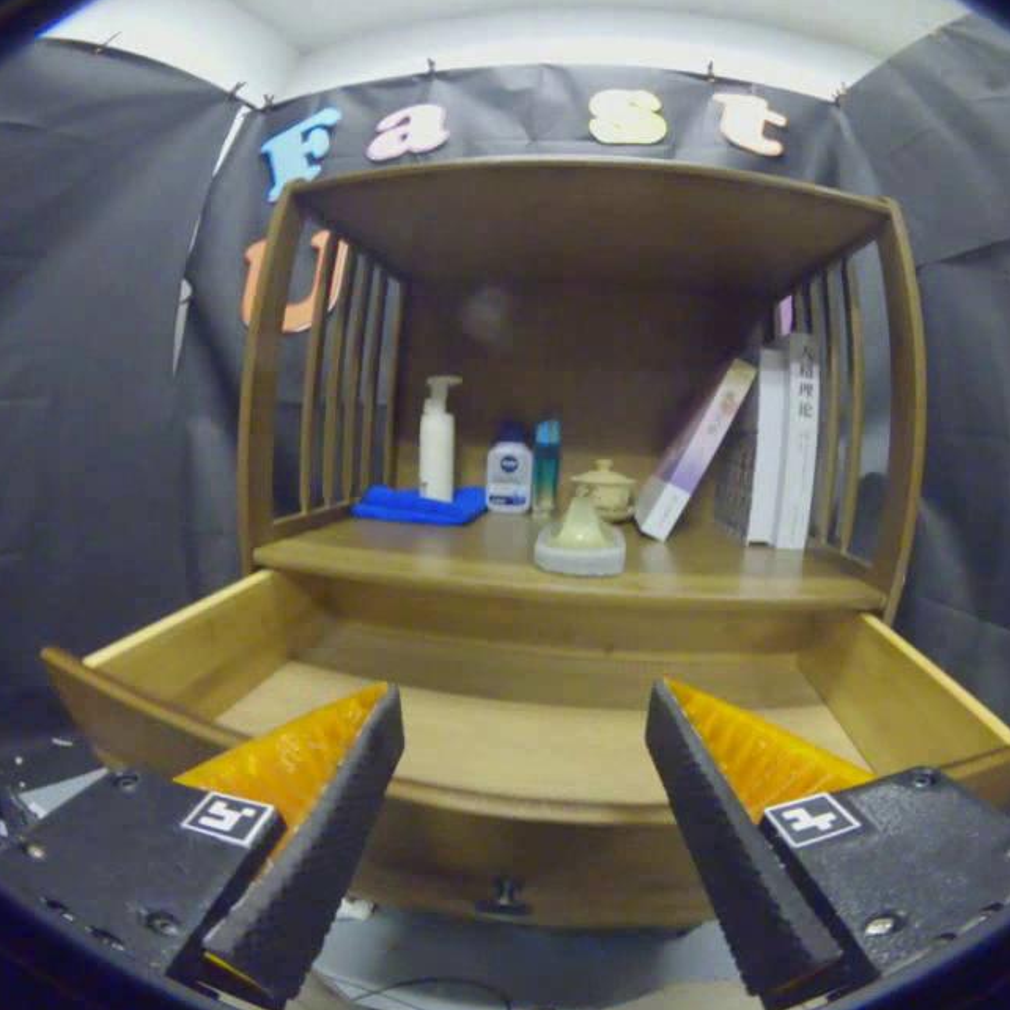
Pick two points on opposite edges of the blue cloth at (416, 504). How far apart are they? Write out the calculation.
Real size ≈ 16.0 cm
Opposite edges: (356, 504), (485, 506)
Apparent size = √((485 - 356)² + (506 - 504)²) = 129 px
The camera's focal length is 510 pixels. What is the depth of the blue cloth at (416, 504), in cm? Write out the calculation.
Depth = focal length · real size / apparent size = 510 · 16.0 / 129 = 63.3 cm
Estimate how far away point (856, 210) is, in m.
0.299
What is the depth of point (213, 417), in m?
1.063
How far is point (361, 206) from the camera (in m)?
0.396
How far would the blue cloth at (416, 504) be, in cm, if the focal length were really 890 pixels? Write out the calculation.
Depth = focal length · real size / apparent size = 890 · 16.0 / 129 = 110.4 cm
